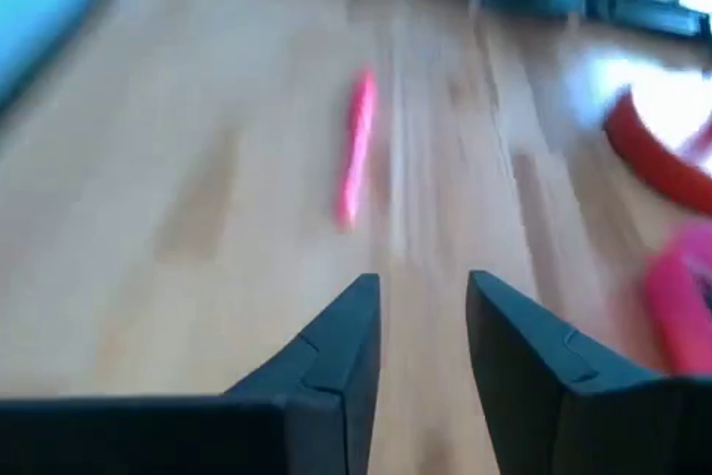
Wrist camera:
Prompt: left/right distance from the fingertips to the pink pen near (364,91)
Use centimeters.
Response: Left by 2.0 centimeters

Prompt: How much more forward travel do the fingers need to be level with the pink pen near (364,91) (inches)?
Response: 10.1 inches

